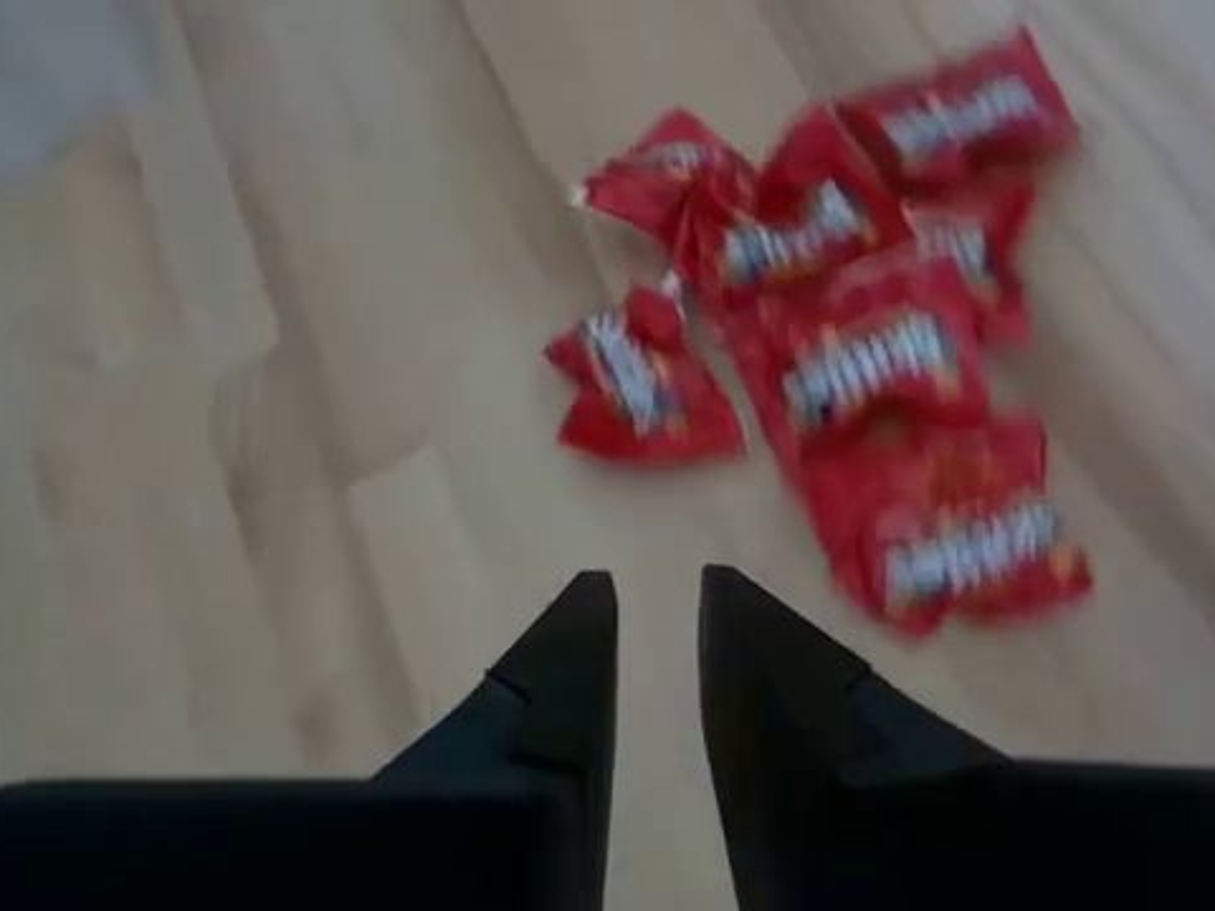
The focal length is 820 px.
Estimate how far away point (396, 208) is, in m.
0.375
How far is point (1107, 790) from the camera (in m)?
0.035
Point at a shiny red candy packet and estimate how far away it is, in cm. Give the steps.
Pixel: (649, 413)
Endpoints: (589, 320), (670, 464)
Size in the image = √((670 - 589)² + (464 - 320)²) = 165 px
Real size ≈ 6.4 cm
Depth = focal length · real size / size in the image = 820 · 6.4 / 165 = 31.8 cm
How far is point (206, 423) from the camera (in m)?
0.373
